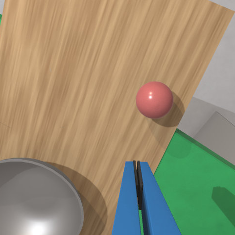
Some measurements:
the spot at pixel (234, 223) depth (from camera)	31.0 centimetres.
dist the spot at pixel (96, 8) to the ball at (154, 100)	11.3 centimetres.
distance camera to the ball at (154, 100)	21.9 centimetres.
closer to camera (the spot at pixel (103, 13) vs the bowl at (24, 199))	The spot at pixel (103, 13).
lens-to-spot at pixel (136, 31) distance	23.6 centimetres.
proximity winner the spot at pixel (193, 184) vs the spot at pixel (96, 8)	The spot at pixel (96, 8).
